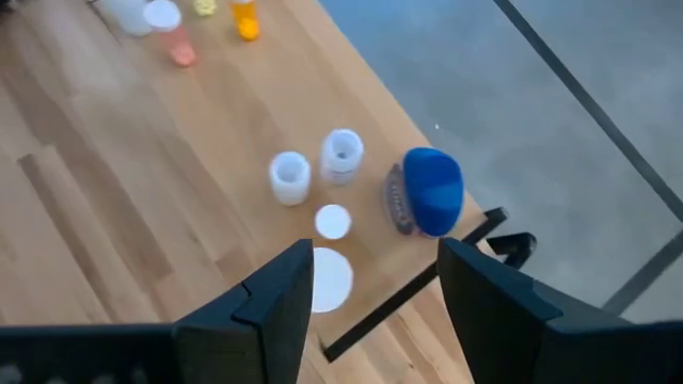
- Horizontal alignment with the larger blue bottle located at (429, 192) requires moving which way, left or right?
- Right
- How much more forward travel do the fingers need to be level with the larger blue bottle located at (429, 192) (inches)?
- 5.4 inches
